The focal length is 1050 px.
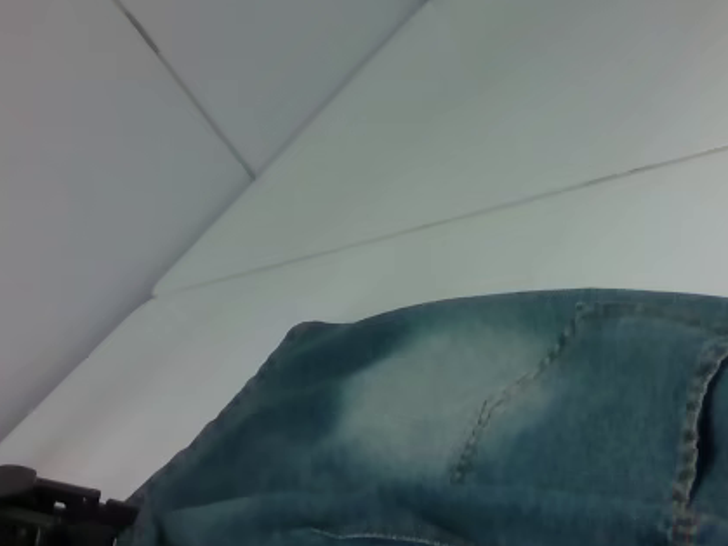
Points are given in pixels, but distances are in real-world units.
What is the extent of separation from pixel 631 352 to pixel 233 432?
0.29 metres

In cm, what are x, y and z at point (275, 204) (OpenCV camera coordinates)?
(-8.8, -6.8, 103.8)

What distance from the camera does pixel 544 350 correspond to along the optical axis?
0.46 metres

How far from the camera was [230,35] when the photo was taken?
3.776 ft

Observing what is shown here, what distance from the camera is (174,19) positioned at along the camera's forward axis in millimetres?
1106

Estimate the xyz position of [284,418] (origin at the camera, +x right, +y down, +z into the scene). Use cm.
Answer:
(-4.5, 8.2, 60.2)

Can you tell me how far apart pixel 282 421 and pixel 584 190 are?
0.22 m

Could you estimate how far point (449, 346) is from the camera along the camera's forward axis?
1.723ft

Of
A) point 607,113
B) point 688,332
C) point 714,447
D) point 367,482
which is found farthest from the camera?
point 607,113

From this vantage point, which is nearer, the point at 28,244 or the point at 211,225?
the point at 28,244

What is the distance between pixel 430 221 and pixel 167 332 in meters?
0.29

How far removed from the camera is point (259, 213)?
3.448ft

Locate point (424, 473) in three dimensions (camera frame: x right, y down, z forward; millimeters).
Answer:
(26, 85, 449)

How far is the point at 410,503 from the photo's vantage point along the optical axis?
38.6 centimetres

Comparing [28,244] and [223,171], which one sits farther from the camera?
[223,171]

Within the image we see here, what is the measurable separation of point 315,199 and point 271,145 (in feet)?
0.78

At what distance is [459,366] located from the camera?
506mm

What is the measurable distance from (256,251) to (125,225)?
0.18m

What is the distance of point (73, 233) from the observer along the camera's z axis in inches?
40.44

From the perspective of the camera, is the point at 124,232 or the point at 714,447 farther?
the point at 124,232

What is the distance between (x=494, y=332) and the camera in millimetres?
500

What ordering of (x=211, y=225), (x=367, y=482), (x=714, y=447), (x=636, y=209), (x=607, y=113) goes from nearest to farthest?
(x=714, y=447) → (x=367, y=482) → (x=636, y=209) → (x=607, y=113) → (x=211, y=225)

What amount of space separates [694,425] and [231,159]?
33.96 inches
